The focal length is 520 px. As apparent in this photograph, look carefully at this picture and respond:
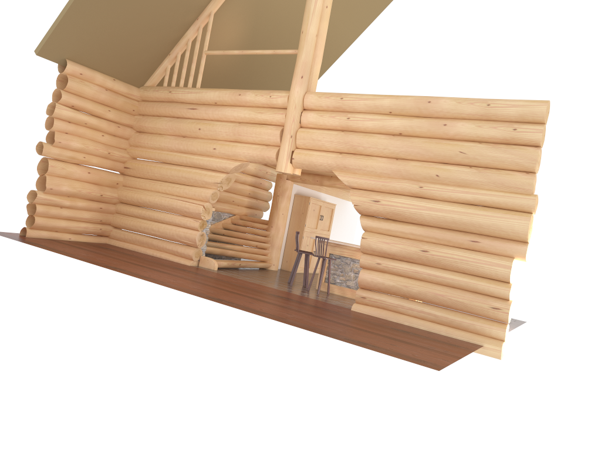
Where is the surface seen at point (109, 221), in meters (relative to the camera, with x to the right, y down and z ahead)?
(-5.27, -0.09, 14.36)

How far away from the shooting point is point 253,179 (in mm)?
16462

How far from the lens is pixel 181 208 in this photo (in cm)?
1312

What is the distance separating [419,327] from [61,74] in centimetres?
1028

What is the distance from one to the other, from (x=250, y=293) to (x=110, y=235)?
19.9 ft

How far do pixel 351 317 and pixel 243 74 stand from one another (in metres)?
9.68

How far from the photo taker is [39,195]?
1244 centimetres

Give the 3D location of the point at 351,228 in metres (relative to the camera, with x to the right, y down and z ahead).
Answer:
(1.99, 0.15, 20.45)

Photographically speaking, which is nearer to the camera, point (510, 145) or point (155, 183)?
point (510, 145)

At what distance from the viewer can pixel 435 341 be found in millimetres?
8705

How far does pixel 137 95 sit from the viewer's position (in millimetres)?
14335

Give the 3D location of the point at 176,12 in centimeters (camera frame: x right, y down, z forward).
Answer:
(-314, -540, 1316)

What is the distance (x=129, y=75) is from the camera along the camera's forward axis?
1392 centimetres

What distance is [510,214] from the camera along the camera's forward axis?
9241 millimetres

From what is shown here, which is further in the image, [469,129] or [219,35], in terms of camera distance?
[219,35]

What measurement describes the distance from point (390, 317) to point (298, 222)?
22.0 feet

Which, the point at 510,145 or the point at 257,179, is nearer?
the point at 510,145

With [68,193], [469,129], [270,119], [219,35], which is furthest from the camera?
[219,35]

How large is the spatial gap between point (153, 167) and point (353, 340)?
849 cm

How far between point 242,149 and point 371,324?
5.48 meters

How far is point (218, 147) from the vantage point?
1276cm

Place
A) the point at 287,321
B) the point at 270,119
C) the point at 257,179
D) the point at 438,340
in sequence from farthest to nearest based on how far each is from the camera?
the point at 257,179
the point at 270,119
the point at 438,340
the point at 287,321

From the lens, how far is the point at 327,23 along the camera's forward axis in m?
12.1
